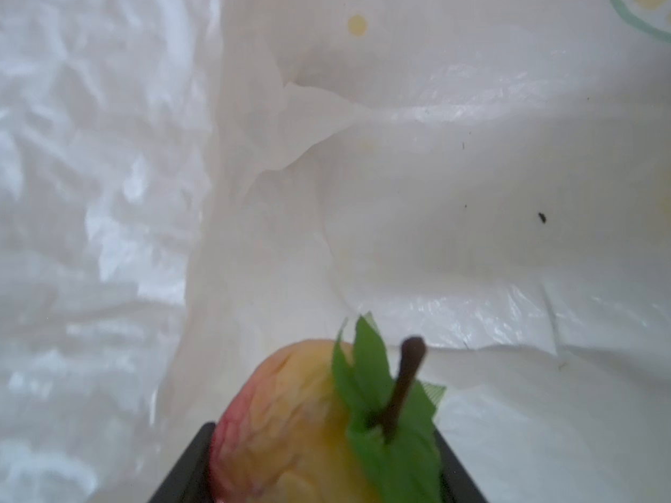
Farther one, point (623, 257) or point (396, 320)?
point (396, 320)
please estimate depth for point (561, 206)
200 millimeters
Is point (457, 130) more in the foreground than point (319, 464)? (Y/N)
N
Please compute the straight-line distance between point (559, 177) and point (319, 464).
199 millimeters
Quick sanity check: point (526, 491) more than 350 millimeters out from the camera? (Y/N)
N
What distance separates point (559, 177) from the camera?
203 millimeters
